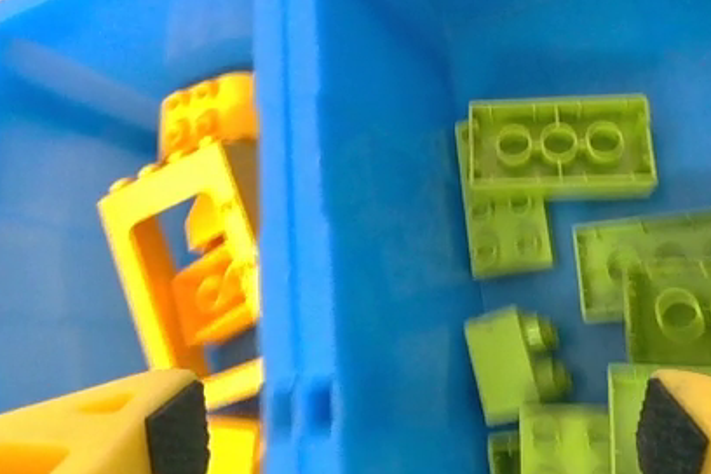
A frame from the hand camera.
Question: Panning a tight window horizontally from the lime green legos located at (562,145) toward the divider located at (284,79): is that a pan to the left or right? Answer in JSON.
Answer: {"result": "left"}

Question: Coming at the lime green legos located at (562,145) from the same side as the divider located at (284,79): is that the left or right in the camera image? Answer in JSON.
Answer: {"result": "left"}

